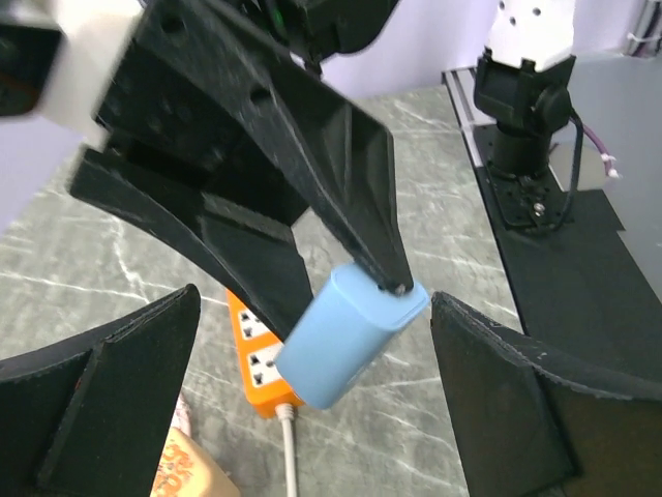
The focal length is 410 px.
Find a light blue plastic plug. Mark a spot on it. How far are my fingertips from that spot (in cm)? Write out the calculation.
Where the fingertips would meet: at (313, 299), depth ~ 14.9 cm
Light blue plastic plug: at (353, 318), depth ~ 12.1 cm
Forward = object depth - fingertip depth = 12.1 - 14.9 = -2.8 cm
Right of the fingertips ~ 1.3 cm
Down from the fingertips ~ 0.2 cm
Total distance = sqrt(forward**2 + right**2 + down**2) = sqrt((-2.8)**2 + 1.3**2 + 0.2**2) = 3.1 cm
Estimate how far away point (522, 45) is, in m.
0.36
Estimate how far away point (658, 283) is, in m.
0.36
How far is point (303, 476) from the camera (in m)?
0.31
